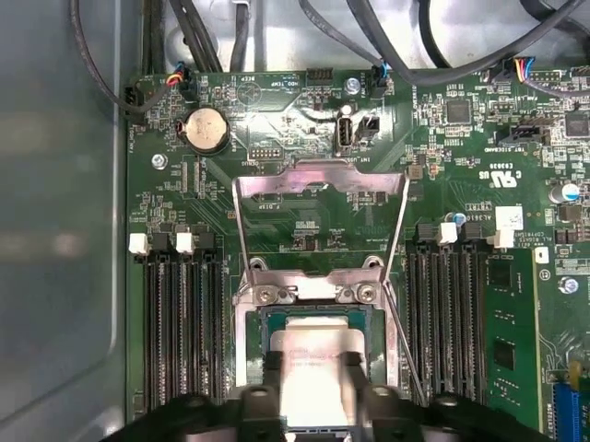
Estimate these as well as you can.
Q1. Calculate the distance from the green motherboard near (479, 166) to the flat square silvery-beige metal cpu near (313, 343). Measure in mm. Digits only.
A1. 116

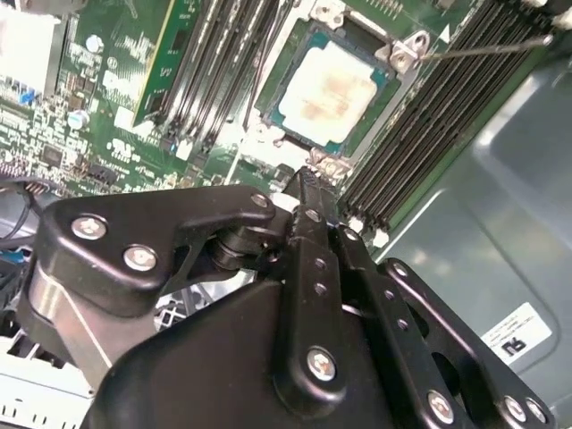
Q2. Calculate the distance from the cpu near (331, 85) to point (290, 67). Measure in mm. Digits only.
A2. 24

